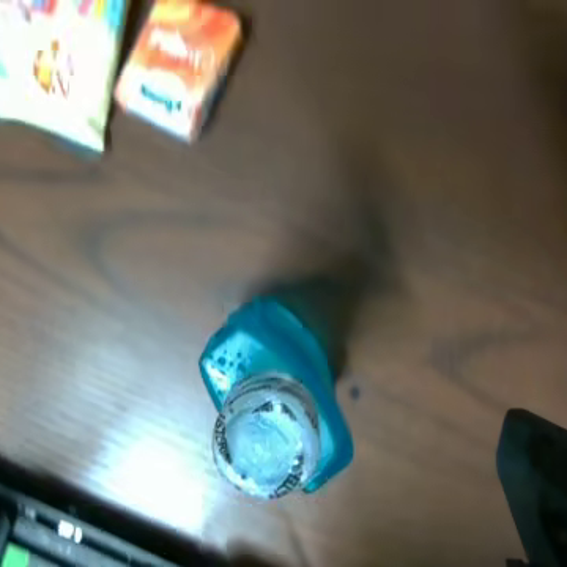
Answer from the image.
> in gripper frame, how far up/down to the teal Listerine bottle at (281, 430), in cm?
It's 2.9 centimetres down.
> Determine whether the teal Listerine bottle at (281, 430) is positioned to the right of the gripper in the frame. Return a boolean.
true
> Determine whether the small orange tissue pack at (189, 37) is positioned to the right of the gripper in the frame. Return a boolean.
false
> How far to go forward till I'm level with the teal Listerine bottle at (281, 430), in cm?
Around 4.4 centimetres forward.
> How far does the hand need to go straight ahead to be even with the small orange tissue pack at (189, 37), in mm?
That'd be 252 millimetres.
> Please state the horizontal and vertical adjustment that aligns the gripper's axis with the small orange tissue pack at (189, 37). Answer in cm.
Move 2.0 centimetres left and 7.8 centimetres up.
